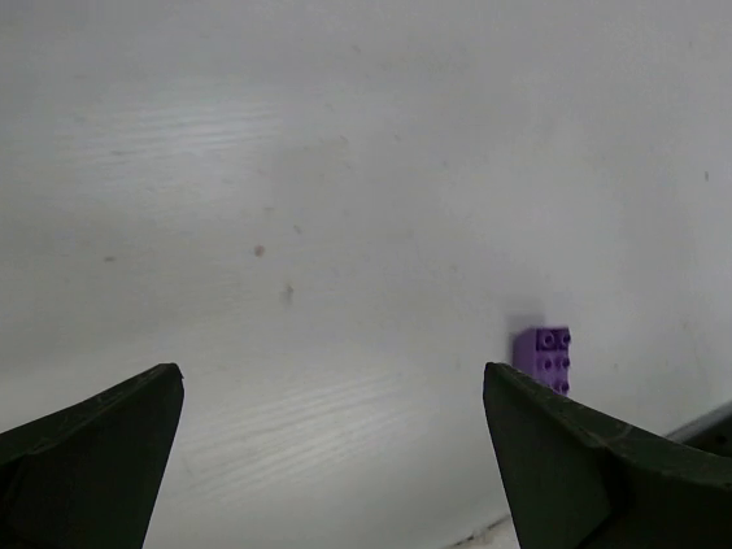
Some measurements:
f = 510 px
- For alignment with the purple brick seen at column 540, row 347, what lateral step should the arm take? Answer in inches. Spell it out.
- Right: five inches.
- Estimate the distance between the camera and the purple brick seen at column 540, row 347. Answer in inches. Spell it out.
- Thirteen inches.
